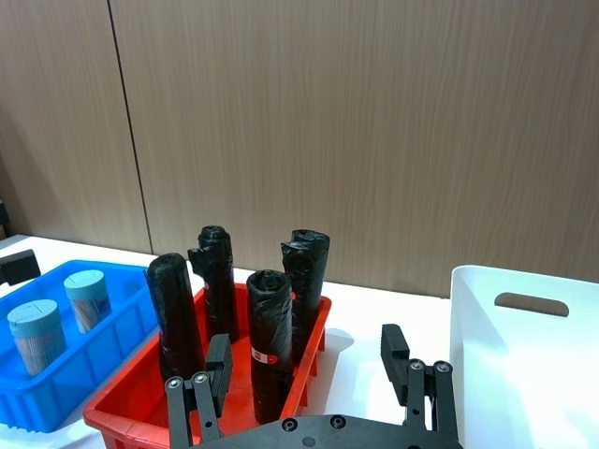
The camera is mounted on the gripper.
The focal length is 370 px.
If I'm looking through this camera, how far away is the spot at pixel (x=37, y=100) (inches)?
28.2 inches.
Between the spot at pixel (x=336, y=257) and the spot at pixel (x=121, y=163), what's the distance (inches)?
17.7 inches.
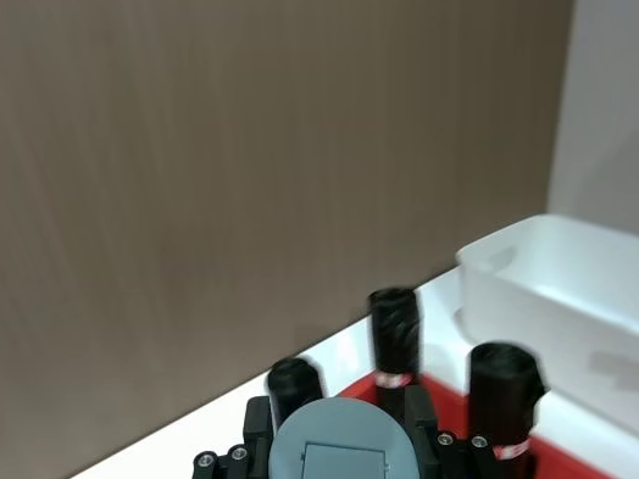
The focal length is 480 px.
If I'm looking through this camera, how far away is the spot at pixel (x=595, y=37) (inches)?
30.7 inches.
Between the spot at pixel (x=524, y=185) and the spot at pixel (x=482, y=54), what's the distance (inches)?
11.0 inches.
